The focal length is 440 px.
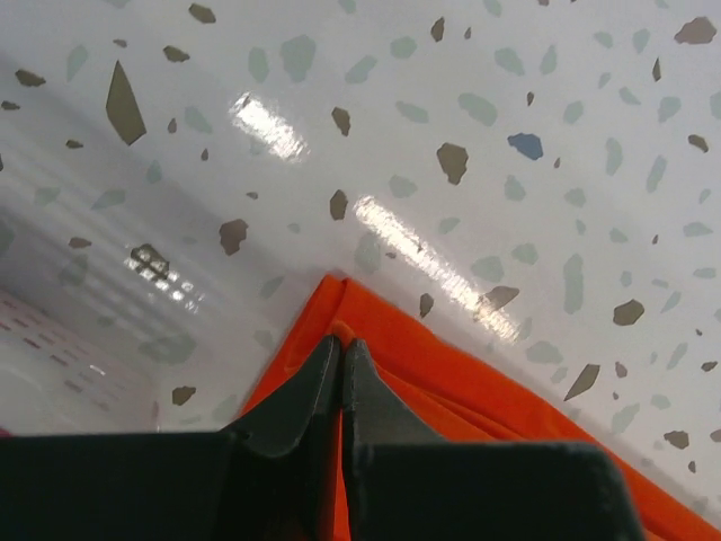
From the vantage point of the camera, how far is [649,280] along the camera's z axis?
0.780 feet

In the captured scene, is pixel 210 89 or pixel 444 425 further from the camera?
pixel 444 425

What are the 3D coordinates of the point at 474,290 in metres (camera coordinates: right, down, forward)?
(0.054, 0.008, 0.223)

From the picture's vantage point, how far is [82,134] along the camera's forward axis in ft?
0.600

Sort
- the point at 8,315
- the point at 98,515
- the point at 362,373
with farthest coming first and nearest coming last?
the point at 8,315 → the point at 362,373 → the point at 98,515

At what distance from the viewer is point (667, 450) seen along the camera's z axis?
0.856ft

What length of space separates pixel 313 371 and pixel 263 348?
0.111 meters

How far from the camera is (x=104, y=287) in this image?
0.642 feet

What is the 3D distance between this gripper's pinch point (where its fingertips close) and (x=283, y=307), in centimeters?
7.0

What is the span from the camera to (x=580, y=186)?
0.222 metres

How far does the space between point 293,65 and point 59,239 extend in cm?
12.7

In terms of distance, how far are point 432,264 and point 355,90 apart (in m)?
0.088

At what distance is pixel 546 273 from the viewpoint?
0.747ft

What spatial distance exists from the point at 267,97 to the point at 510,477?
193 mm

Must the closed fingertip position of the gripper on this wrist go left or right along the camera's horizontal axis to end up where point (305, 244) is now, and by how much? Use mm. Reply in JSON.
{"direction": "left", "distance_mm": 21}

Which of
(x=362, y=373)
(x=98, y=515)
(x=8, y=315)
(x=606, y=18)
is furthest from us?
(x=606, y=18)

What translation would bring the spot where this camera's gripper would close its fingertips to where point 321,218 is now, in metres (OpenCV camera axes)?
(-0.013, -0.050, 0.057)

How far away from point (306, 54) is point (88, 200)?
4.48 inches

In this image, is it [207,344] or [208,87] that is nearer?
[208,87]

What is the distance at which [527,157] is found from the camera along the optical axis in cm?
21.5

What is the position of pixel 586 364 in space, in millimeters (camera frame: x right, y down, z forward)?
(121, 50, 241)

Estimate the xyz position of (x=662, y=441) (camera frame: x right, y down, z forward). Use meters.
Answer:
(0.176, 0.100, 0.259)

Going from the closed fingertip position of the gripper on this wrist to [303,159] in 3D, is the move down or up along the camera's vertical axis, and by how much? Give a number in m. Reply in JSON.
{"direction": "up", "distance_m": 0.076}

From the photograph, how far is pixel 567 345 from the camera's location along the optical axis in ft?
0.778

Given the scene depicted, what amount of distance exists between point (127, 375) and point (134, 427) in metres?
0.025

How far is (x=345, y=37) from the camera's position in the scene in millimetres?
192
